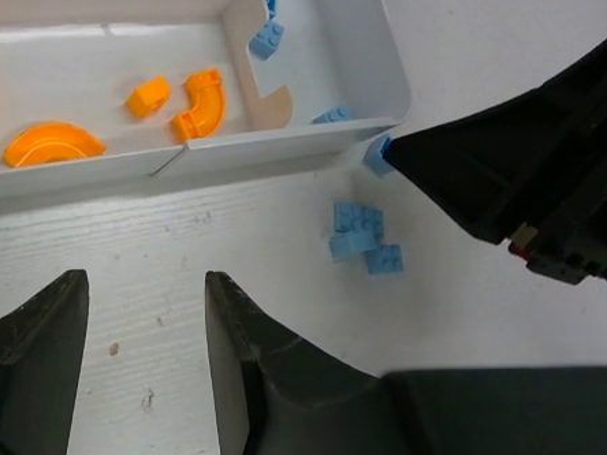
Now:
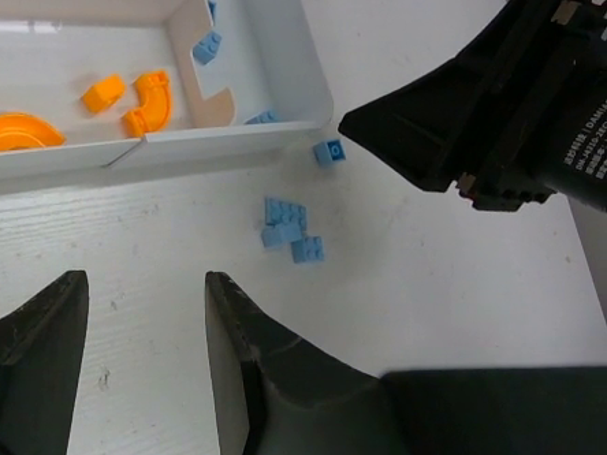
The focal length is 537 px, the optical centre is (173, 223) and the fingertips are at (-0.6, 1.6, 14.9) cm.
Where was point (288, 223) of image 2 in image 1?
[360, 230]
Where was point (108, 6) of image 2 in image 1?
[154, 3]
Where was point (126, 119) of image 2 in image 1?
[174, 123]
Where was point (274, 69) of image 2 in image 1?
[344, 59]
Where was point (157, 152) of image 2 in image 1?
[207, 158]
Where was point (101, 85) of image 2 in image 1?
[145, 88]
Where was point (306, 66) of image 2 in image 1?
[381, 54]
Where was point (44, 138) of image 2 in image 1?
[84, 148]
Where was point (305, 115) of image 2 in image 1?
[380, 110]
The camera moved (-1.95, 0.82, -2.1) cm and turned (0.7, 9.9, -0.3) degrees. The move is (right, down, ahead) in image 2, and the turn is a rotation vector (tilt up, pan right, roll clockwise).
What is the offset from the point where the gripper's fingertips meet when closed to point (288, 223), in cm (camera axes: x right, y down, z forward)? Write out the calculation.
Same point in image 1: (360, 230)
Lens distortion: small
Corrected for the turn = (360, 230) rotated by (-0.7, -9.9, 0.3) degrees = (261, 237)
Shift in x = 261 - 288 = -27 px
Pixels from centre = 261 - 173 = 88 px
Depth = (focal length × move right - pixels from centre × move ahead) / shift = (537 × (-1.95) - 88 × (-2.1)) / (-27) = (-1047.15 - (-184.8)) / (-27) = -862.35 / (-27) = 31.9 cm
Right of the camera = (x - centre x) × depth / focal length = (288 - 173) × 31.9 / 537 = 6.8 cm
Down from the camera = (y - centre y) × depth / focal length = (223 - 223) × 31.9 / 537 = 0.0 cm
Offset = (right, down, depth) - fingertips = (6.8, 0.0, 31.9) - (-0.6, 1.6, 14.9) = (7.4, -1.6, 17.0) cm
If I closed now, would that point be between the fingertips? no
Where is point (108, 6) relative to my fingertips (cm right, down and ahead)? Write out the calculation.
Same point in image 1: (154, 3)
Lens distortion: small
Corrected for the turn = (154, 3) rotated by (-0.7, -9.9, 0.3) degrees = (61, 6)
Shift in x = 61 - 108 = -47 px
Pixels from centre = 61 - 173 = -112 px
Depth = (focal length × move right - pixels from centre × move ahead) / shift = (537 × (-1.95) - (-112) × (-2.1)) / (-47) = (-1047.15 - 235.2) / (-47) = -1282.35 / (-47) = 27.3 cm
Right of the camera = (x - centre x) × depth / focal length = (108 - 173) × 27.3 / 537 = -3.3 cm
Down from the camera = (y - centre y) × depth / focal length = (6 - 223) × 27.3 / 537 = -11.0 cm
Offset = (right, down, depth) - fingertips = (-3.3, -11.0, 27.3) - (-0.6, 1.6, 14.9) = (-2.7, -12.6, 12.4) cm
If I closed now, would that point be between the fingertips? no
